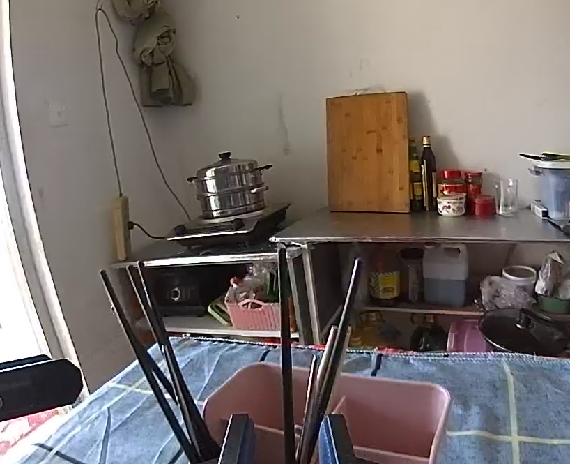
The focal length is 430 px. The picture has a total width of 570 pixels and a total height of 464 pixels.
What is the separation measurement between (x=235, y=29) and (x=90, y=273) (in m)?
1.133

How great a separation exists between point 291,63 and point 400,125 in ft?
1.642

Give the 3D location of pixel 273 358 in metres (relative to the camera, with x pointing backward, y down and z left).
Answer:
(-0.573, 0.174, 0.016)

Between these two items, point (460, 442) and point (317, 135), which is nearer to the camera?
point (460, 442)

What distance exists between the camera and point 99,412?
491mm

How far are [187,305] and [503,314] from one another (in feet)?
3.696

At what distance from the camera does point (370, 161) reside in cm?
153.2

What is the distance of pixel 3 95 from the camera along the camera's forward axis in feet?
3.849

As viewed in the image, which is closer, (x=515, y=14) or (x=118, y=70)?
(x=515, y=14)

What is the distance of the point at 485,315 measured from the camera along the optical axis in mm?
1263

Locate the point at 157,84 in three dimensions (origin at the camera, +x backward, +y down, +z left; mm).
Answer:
(-1716, -649, 532)

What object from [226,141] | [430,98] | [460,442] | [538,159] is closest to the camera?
[460,442]

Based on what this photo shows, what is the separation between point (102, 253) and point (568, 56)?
1.843 metres

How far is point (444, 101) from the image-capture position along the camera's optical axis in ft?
4.726

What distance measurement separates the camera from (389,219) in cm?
139.4

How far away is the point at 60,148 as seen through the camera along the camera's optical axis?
4.367 feet

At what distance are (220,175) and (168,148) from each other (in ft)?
1.608

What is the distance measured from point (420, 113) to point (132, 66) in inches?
45.31

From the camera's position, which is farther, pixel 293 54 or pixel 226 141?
pixel 226 141

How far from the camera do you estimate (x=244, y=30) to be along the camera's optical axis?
5.440 ft

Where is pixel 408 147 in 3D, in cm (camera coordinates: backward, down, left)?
(-146.2, -31.0, -43.1)

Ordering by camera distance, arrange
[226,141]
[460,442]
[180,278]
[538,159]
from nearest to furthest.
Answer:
[460,442]
[538,159]
[180,278]
[226,141]

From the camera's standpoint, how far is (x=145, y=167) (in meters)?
1.687
